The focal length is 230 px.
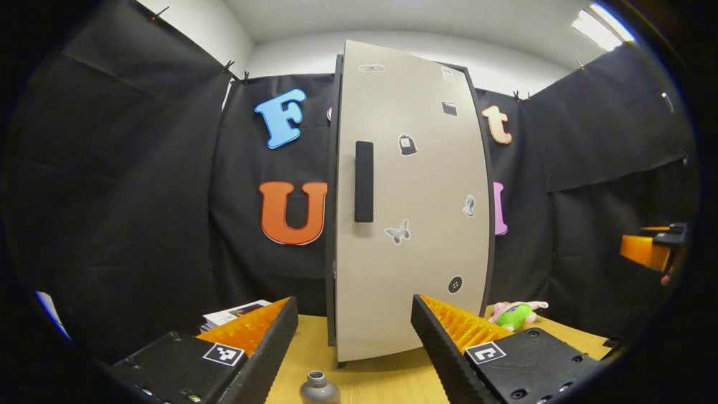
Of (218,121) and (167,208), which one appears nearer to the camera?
(167,208)

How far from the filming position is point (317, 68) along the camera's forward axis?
4.834 ft

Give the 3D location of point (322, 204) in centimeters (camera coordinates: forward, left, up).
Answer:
(88.7, 14.1, -1.3)

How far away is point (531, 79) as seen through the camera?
1.33 m

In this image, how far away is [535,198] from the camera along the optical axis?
90.2 centimetres

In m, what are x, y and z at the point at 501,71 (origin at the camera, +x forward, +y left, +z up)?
(1.365, -1.227, 1.264)

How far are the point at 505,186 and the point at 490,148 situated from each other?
0.22m

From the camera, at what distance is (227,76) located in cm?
92.0

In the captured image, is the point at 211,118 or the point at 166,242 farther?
the point at 211,118

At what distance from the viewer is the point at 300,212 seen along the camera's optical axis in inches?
34.91

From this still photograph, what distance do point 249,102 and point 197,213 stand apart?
692 mm

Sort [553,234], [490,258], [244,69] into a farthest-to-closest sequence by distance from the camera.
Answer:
[244,69], [553,234], [490,258]

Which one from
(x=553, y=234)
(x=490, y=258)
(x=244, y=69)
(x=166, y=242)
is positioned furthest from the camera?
(x=244, y=69)

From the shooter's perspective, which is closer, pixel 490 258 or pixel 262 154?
pixel 490 258

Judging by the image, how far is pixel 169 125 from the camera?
648 mm

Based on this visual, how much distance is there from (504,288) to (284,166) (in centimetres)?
121.1

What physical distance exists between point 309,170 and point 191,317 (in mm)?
903

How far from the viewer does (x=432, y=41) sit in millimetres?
1427

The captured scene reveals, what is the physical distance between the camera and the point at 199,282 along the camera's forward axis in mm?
736

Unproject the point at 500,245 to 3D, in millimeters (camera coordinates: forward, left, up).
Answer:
(907, -659, -235)

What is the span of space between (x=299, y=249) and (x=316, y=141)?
1.762 feet

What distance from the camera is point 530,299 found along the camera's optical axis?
0.85 m

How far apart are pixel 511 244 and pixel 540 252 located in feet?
0.68
